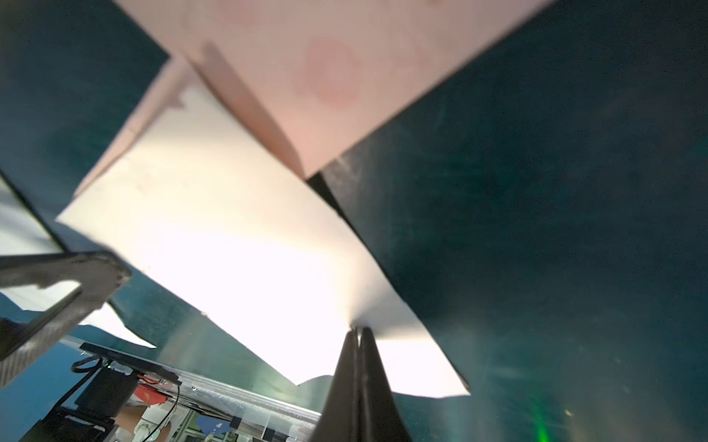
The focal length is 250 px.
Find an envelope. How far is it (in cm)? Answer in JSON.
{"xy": [329, 76], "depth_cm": 3.9}
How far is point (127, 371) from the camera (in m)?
0.43
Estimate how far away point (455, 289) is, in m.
0.07
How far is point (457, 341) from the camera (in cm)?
8.5
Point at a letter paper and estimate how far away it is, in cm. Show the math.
Location: (249, 268)
Edges: (118, 139), (465, 394)
Size in the image = √((465 − 118)² + (394 − 139)²) = 431 px
Physical size ≈ 15.3 cm
Distance = focal length × physical size / size in the image = 250 × 15.3 / 431 = 8.9 cm
